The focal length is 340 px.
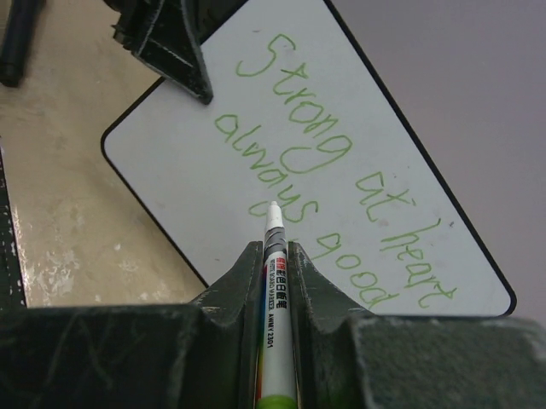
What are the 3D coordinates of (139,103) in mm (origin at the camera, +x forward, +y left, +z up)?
(363, 153, 116)

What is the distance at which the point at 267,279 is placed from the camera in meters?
0.123

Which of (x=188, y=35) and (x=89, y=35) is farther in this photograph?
(x=89, y=35)

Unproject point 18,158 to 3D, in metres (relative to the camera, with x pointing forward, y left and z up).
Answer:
(0.452, 0.357, 0.069)

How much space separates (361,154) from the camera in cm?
34.2

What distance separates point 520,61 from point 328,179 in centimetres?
44.6

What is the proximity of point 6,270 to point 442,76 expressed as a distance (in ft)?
2.536

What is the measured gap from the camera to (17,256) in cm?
40.1

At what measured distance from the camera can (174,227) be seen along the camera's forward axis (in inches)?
15.69

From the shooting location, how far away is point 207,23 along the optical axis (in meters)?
0.333

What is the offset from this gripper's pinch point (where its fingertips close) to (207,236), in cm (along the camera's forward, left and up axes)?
(24.6, 8.3, -1.4)

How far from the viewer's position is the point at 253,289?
0.094 m

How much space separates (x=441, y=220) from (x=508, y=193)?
35.6cm

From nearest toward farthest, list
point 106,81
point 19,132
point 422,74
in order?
point 19,132, point 106,81, point 422,74

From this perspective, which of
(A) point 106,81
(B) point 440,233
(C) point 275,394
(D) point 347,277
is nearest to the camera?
(C) point 275,394

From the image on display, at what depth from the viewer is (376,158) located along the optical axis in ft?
1.118

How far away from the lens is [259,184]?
367mm

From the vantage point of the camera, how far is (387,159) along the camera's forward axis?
0.339 metres

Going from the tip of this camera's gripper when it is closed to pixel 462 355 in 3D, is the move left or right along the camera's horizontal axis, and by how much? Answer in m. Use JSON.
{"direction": "right", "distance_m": 0.019}

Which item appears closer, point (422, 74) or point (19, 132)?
point (19, 132)

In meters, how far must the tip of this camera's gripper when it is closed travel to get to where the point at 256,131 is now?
0.226

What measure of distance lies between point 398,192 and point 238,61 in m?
0.211

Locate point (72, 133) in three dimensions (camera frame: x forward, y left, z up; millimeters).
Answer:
(499, 310, 115)

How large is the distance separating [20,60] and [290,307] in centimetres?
60.5

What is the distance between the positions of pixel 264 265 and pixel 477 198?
652 mm

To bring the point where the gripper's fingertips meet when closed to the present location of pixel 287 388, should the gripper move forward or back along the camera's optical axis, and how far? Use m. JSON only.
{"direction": "back", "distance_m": 0.066}

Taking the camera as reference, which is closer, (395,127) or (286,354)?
(286,354)
